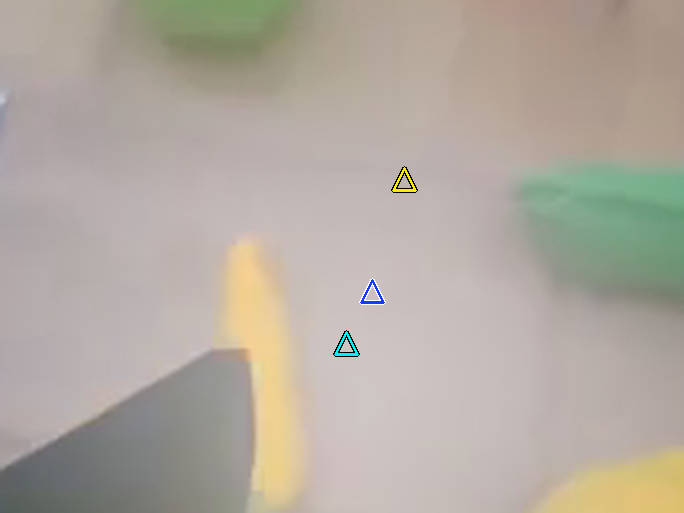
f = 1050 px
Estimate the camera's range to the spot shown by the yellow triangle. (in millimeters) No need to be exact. It's about 277 mm away.
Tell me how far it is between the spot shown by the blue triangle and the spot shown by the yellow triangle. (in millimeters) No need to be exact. My estimate is 35 mm.
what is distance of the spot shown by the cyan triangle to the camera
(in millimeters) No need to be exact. Somewhere near 253 mm.
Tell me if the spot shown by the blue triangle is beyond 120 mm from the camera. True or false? True
